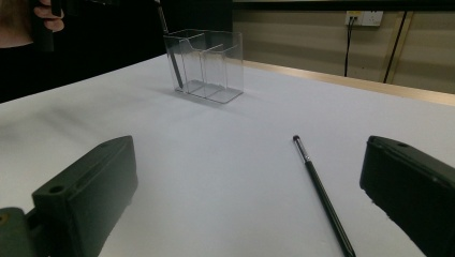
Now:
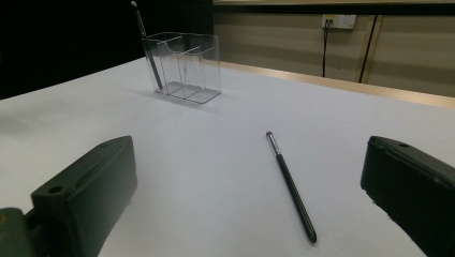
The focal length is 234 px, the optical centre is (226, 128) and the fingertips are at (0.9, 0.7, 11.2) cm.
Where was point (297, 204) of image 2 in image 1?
[332, 219]
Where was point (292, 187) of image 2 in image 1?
[325, 199]
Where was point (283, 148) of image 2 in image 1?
[312, 154]
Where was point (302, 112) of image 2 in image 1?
[329, 115]
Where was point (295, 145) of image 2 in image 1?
[324, 150]
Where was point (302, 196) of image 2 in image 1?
[336, 210]
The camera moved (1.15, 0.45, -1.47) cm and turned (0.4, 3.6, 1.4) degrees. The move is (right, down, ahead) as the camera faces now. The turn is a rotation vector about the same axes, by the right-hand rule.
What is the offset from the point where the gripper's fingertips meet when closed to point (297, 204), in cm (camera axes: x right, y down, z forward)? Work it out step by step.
Match in image 1: (332, 219)
Lens distortion: small
With the camera's turn undone = (332, 219) rotated by (-0.4, -3.6, -1.4) degrees = (317, 216)
Shift in x = 317 - 297 = 20 px
Pixels from centre = 317 - 226 = 91 px
Depth = (focal length × move right - pixels from centre × move ahead) / shift = (234 × 1.15 - 91 × (-1.47)) / 20 = (269.1 - (-133.77)) / 20 = 402.87 / 20 = 20.1 cm
Right of the camera = (x - centre x) × depth / focal length = (297 - 226) × 20.1 / 234 = 6.1 cm
Down from the camera = (y - centre y) × depth / focal length = (204 - 128) × 20.1 / 234 = 6.5 cm
From the fingertips = (right, down, depth) - fingertips = (6.1, 6.5, 20.1) - (0.9, 0.7, 11.2) = (5.2, 5.8, 8.9) cm
Between the fingers? no
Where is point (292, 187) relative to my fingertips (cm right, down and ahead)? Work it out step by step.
Match in image 1: (325, 199)
Lens distortion: small
With the camera's turn undone = (325, 199) rotated by (-0.4, -3.6, -1.4) degrees = (310, 197)
Shift in x = 310 - 292 = 18 px
Pixels from centre = 310 - 226 = 84 px
Depth = (focal length × move right - pixels from centre × move ahead) / shift = (234 × 1.15 - 84 × (-1.47)) / 18 = (269.1 - (-123.48)) / 18 = 392.58 / 18 = 21.8 cm
Right of the camera = (x - centre x) × depth / focal length = (292 - 226) × 21.8 / 234 = 6.1 cm
Down from the camera = (y - centre y) × depth / focal length = (187 - 128) × 21.8 / 234 = 5.5 cm
From the fingertips = (right, down, depth) - fingertips = (6.1, 5.5, 21.8) - (0.9, 0.7, 11.2) = (5.2, 4.8, 10.6) cm
Between the fingers? no
